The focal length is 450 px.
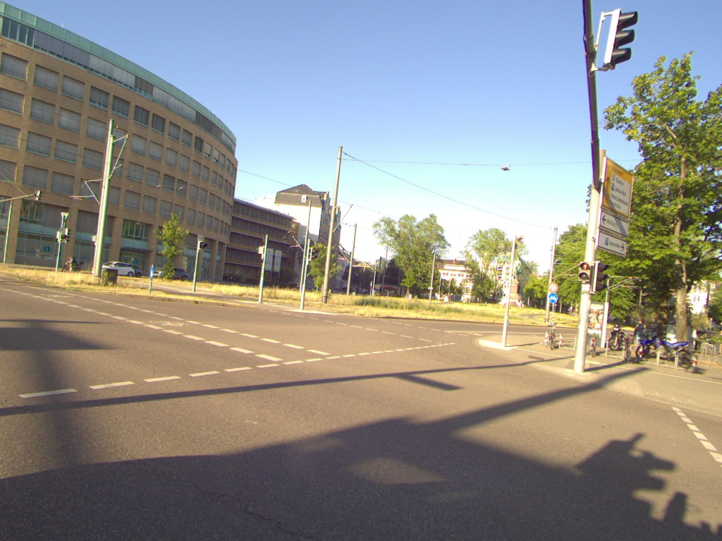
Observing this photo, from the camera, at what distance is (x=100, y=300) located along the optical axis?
48.2 feet

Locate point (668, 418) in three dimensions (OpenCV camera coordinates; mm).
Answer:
(5529, 2578, 8258)

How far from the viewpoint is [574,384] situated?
11.3 metres

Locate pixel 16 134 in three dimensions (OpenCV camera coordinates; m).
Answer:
(-36.42, -13.81, 45.62)

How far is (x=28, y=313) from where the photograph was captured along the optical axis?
9655 mm

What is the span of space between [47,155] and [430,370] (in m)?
54.6

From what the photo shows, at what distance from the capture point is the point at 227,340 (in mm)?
9733

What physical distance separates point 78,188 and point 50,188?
2786 mm

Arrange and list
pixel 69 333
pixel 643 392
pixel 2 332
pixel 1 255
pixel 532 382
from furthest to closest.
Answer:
pixel 1 255, pixel 643 392, pixel 532 382, pixel 69 333, pixel 2 332

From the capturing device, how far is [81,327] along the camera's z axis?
8.75 meters

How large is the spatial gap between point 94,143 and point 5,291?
45362 mm

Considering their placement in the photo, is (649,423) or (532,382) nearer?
(649,423)

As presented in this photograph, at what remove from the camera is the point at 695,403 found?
34.6 ft

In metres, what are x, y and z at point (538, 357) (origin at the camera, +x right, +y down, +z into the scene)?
(6.35, 3.01, 16.25)

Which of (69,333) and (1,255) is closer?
(69,333)

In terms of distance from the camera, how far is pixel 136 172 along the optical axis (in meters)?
56.8

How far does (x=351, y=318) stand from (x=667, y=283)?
22806 mm

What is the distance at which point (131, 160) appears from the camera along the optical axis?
55800 mm

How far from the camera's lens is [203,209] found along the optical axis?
6960cm

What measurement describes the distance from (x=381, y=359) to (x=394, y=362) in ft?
1.03

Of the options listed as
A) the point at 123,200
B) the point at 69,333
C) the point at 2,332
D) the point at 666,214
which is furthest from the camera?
the point at 123,200

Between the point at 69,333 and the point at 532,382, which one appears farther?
the point at 532,382

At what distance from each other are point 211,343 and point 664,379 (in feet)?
45.1
